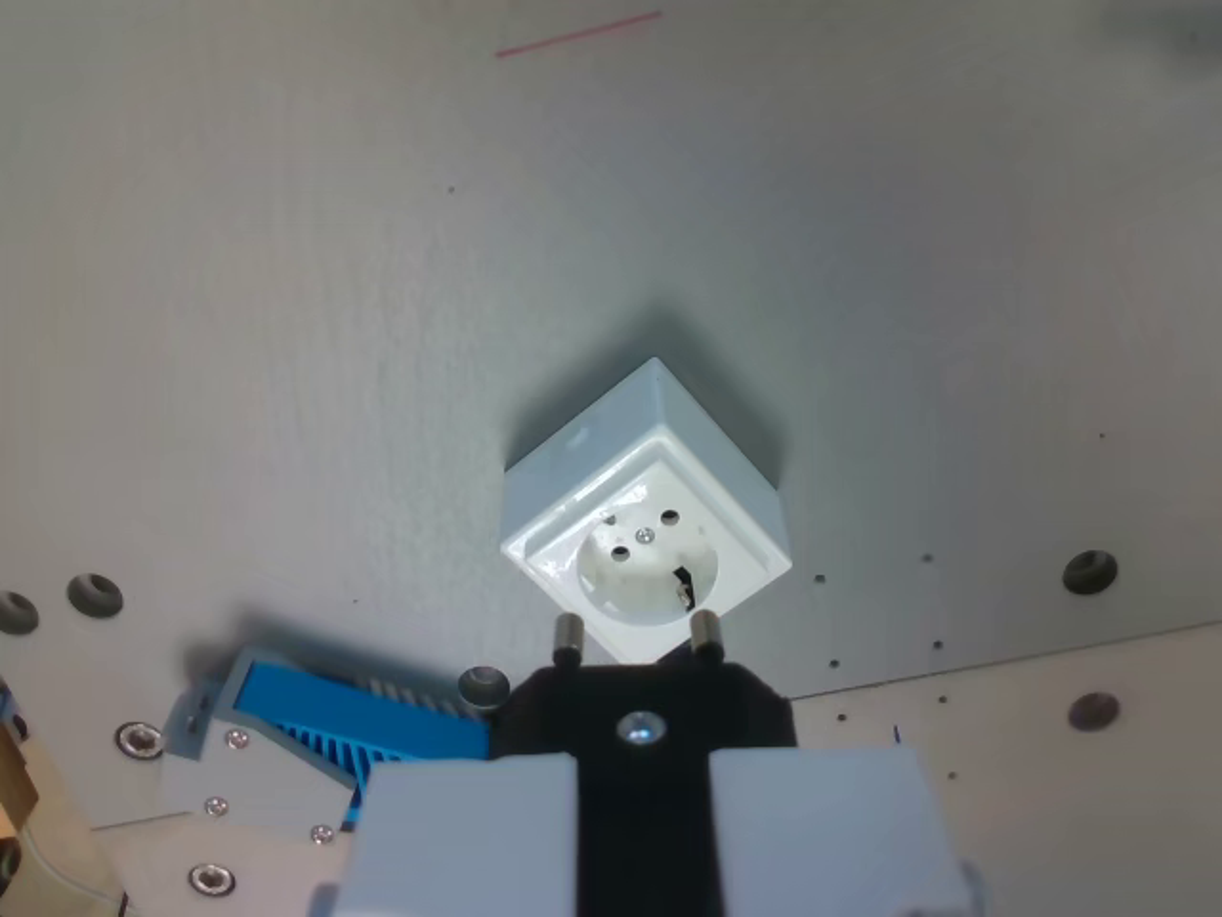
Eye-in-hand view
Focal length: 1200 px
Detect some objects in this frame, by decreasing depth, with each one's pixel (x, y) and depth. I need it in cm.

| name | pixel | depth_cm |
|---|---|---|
| blue plastic part | [352, 728] | 39.1 |
| white power socket | [640, 514] | 34.3 |

